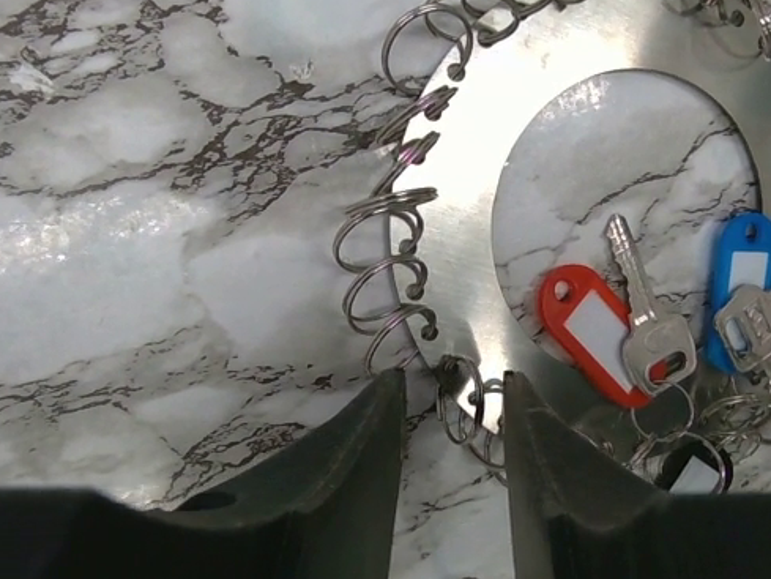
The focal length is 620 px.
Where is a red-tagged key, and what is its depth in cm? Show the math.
Pixel: (585, 316)
Edge pixels: (573, 359), (629, 312)
Size in pixels = sqrt((629 - 573)^2 + (359 - 312)^2) = 73 px
Physical size ≈ 2.2 cm
Distance from the camera = focal length * physical size / size in pixels = 620 * 2.2 / 73 = 18.7 cm
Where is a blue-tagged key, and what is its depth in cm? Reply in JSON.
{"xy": [749, 245], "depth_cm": 18.3}
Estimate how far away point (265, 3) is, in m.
0.139
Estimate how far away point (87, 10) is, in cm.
12.9
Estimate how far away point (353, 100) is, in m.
0.149
